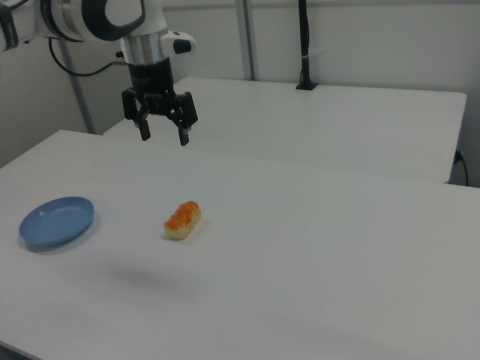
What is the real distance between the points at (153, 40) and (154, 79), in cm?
7.0
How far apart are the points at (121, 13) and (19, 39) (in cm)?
16.0
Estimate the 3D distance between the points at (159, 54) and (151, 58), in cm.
1.6
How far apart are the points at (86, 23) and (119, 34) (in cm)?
5.5
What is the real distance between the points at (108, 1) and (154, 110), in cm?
23.9
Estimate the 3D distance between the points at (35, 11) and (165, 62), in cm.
22.0
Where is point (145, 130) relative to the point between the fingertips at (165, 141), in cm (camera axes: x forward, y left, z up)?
0.7, 4.0, 2.3
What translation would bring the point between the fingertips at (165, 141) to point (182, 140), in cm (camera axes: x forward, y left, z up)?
-3.4, -3.9, -0.1
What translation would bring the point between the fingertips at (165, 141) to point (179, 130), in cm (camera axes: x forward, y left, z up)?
-4.4, -3.4, 1.6
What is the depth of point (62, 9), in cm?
67.8
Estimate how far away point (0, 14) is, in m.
0.656
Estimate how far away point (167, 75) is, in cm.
81.9
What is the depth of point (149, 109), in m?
0.867
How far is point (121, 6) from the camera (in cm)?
68.2
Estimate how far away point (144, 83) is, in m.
0.808
